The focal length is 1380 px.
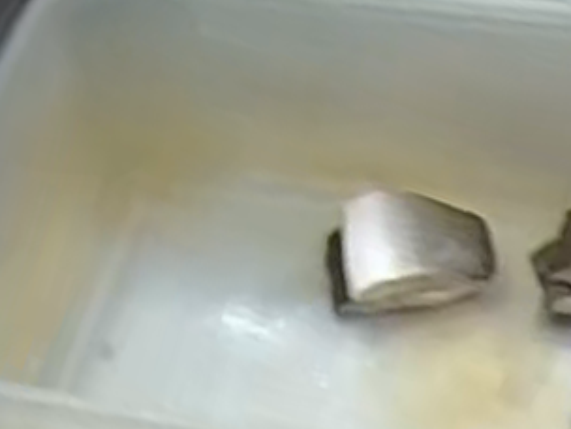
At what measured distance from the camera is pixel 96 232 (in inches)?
23.38

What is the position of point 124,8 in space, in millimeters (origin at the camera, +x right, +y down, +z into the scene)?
(-67, -86, 589)

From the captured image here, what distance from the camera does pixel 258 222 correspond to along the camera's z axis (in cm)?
60.8

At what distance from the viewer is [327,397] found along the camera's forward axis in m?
0.55

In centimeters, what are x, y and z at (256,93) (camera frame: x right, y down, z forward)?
(-1.3, -5.3, 61.0)

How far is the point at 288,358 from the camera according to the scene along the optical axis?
566 mm

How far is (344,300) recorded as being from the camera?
576 mm

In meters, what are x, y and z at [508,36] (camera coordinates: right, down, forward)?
(0.089, -0.071, 0.549)

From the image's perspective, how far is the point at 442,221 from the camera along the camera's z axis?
57.9 centimetres

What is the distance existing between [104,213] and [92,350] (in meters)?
0.06

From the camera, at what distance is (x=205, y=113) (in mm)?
626

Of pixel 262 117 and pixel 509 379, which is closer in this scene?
pixel 509 379

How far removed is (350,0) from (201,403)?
6.86 inches

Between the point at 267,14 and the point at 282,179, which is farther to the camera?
the point at 282,179

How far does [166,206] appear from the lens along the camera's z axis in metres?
0.61

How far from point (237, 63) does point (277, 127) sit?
0.129ft

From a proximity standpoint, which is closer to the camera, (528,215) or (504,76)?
(504,76)

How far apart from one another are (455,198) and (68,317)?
0.594 feet

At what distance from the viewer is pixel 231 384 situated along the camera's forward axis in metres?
0.56

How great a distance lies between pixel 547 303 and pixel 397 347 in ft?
0.21

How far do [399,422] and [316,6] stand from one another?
17.2cm
